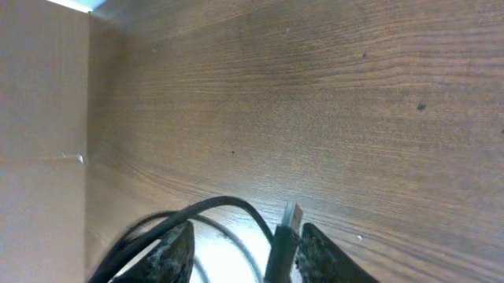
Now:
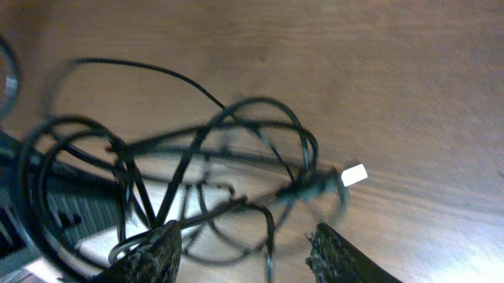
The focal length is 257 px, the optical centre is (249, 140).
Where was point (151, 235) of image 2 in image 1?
on the gripper
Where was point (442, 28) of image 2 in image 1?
out of view
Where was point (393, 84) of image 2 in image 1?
out of view
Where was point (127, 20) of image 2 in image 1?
[224, 59]
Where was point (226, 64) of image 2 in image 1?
[356, 111]
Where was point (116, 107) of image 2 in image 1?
[204, 155]
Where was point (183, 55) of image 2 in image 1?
[292, 99]
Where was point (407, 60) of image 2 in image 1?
out of view
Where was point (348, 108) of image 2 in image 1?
out of view
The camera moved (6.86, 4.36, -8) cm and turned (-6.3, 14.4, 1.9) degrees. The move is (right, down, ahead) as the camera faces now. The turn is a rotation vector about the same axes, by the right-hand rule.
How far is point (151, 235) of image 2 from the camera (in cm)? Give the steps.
In image 1: it moves with the camera, so can't triangulate
Estimated depth ≈ 7.8 cm
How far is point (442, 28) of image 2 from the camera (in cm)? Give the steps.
In image 1: out of view, so can't triangulate
Estimated depth ≈ 23.3 cm
